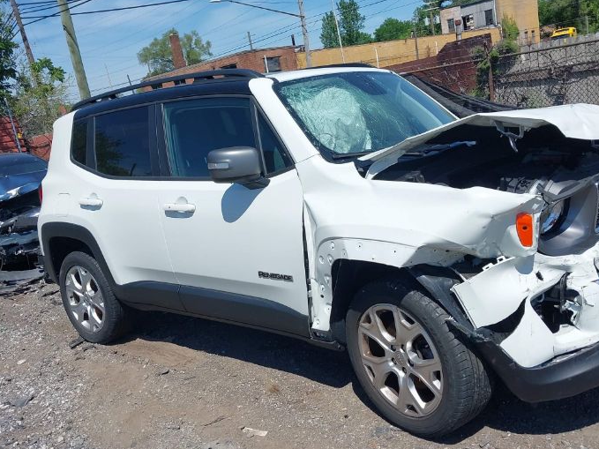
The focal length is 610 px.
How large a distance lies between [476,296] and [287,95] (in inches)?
67.9

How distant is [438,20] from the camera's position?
78.7 m

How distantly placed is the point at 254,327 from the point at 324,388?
592 mm

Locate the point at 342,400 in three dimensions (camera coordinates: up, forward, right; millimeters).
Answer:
(-1074, 3733, 263)

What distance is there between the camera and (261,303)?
147 inches

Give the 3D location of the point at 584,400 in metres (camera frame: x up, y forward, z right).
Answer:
(-0.96, 3.39, 1.56)

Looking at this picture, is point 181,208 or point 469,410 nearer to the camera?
point 469,410

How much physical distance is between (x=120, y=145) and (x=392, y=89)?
204 cm

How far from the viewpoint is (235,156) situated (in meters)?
3.34

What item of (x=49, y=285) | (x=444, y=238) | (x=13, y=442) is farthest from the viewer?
(x=49, y=285)

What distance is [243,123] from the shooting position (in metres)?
3.80

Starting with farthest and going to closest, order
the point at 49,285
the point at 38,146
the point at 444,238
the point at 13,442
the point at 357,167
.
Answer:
1. the point at 38,146
2. the point at 49,285
3. the point at 13,442
4. the point at 357,167
5. the point at 444,238

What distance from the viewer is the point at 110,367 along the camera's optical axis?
15.7 feet

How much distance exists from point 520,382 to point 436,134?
4.07 feet

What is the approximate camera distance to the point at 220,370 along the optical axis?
444 centimetres

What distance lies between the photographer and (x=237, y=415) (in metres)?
3.78

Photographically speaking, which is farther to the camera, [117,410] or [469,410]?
[117,410]

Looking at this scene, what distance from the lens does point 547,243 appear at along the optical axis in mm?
2887

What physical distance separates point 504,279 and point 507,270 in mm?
43

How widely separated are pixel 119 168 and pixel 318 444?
8.16 ft

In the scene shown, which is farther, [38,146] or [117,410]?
[38,146]

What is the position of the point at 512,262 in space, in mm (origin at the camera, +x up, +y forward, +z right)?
(-167, 2728, 936)

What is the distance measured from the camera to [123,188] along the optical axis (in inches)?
175
